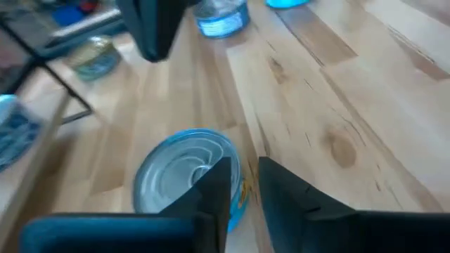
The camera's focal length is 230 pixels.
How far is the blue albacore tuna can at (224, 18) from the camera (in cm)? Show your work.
Physical span ≈ 7.9 cm
Endpoints: (196, 18), (249, 18)
Span in pixels = 249 - 196 = 53 px
Depth = focal length · physical span / span in pixels = 230 · 7.9 / 53 = 34.3 cm
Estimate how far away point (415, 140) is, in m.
0.167
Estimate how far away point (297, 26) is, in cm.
30.5
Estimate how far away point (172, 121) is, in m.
0.259
